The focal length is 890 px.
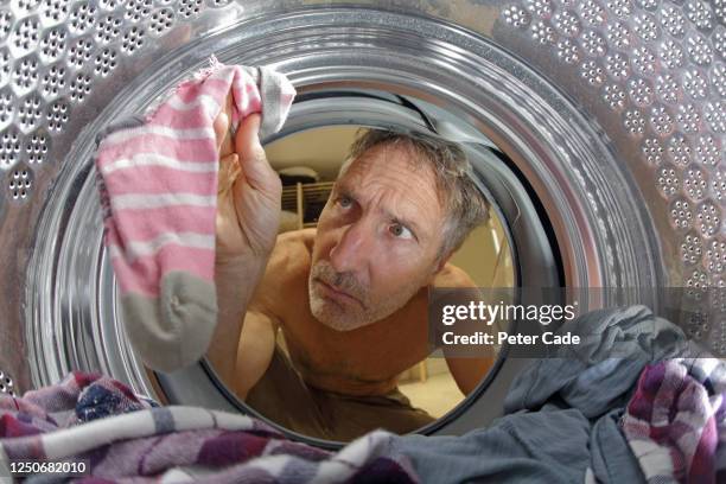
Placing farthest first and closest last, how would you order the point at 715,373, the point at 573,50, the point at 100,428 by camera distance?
the point at 573,50, the point at 715,373, the point at 100,428

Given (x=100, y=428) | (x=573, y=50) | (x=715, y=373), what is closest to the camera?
(x=100, y=428)

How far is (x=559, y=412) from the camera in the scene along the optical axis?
2.44 ft

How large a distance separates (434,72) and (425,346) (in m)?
0.29

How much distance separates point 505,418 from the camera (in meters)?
0.75

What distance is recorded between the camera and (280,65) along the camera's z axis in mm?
917

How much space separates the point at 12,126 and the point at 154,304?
23cm

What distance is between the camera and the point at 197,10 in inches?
33.4

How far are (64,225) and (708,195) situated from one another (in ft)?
2.03

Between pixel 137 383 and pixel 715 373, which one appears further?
pixel 137 383

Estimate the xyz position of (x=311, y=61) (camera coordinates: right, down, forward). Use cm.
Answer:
(-5, -19, 93)

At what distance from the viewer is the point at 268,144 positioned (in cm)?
91

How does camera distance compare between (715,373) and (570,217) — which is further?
(570,217)

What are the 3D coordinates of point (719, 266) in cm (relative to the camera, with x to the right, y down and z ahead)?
(35, 2, 87)

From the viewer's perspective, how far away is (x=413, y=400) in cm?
95

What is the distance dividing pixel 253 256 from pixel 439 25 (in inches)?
11.9

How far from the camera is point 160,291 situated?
0.66 metres

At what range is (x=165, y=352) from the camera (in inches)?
27.6

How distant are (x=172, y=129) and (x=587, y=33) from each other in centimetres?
41

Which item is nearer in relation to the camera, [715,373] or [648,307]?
[715,373]

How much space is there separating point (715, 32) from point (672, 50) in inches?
1.6

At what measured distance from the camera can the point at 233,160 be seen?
0.82 m

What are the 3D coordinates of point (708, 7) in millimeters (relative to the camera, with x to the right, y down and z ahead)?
(320, -217, 824)
